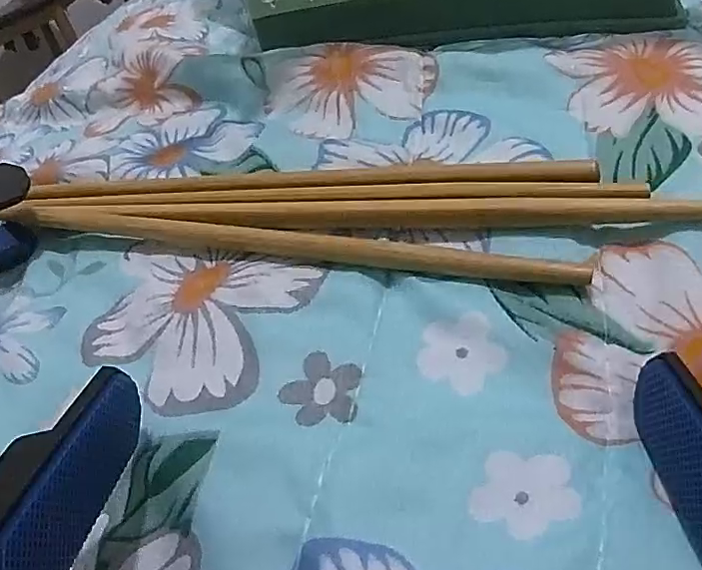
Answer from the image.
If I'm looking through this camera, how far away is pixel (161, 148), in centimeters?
22.3cm.
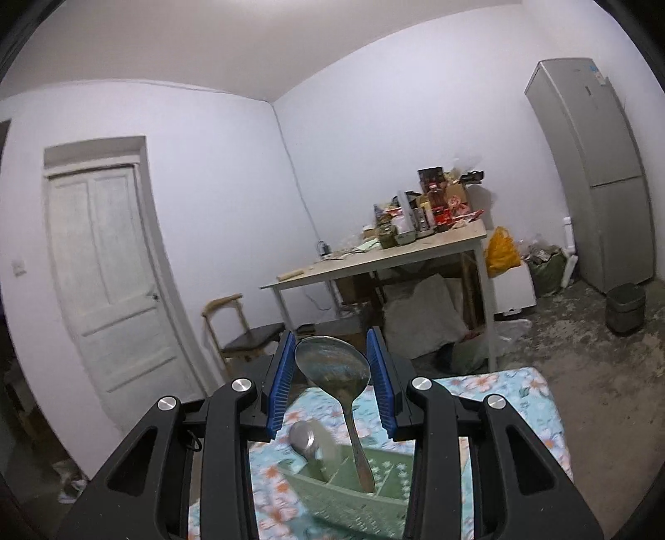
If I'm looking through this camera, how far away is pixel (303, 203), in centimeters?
275.7cm.
